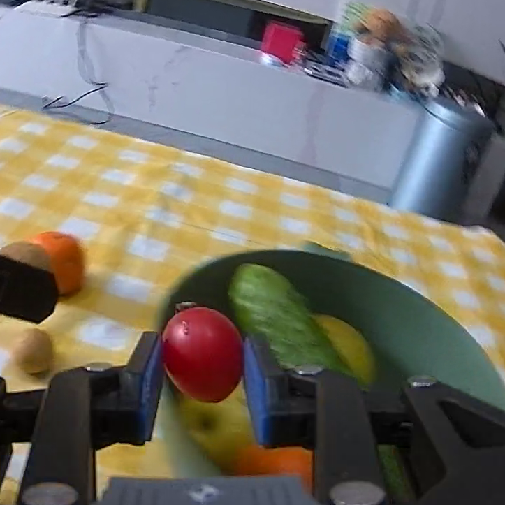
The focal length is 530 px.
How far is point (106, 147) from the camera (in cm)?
58.4
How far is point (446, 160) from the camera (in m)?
1.473
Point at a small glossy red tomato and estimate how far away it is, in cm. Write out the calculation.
Location: (202, 364)
Endpoints: (202, 306), (202, 401)
Apparent size = 401 − 306 = 95 px
Actual size ≈ 2.6 cm
Depth = focal length × actual size / apparent size = 530 × 2.6 / 95 = 14.5 cm
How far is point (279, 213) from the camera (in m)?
0.536
